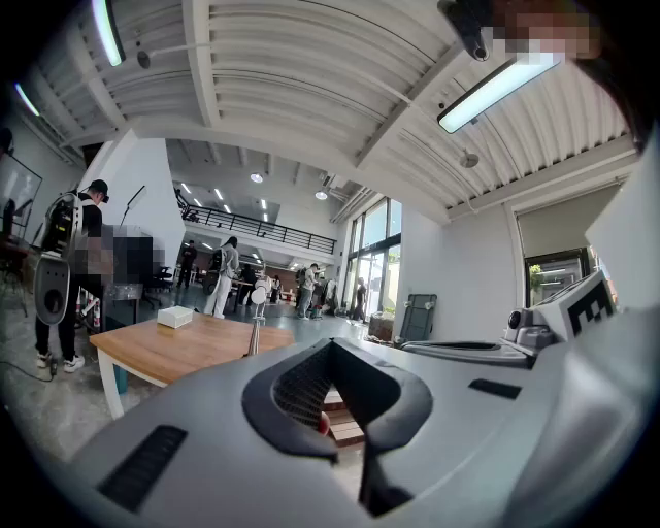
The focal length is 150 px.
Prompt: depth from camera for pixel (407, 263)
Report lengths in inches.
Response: 130 in

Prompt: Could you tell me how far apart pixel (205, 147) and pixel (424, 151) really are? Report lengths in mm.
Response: 8085 mm

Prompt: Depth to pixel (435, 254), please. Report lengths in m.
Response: 2.64 m

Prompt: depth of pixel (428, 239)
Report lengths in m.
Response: 2.86 m

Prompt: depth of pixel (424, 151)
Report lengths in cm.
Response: 148 cm

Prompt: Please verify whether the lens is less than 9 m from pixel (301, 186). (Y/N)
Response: Y

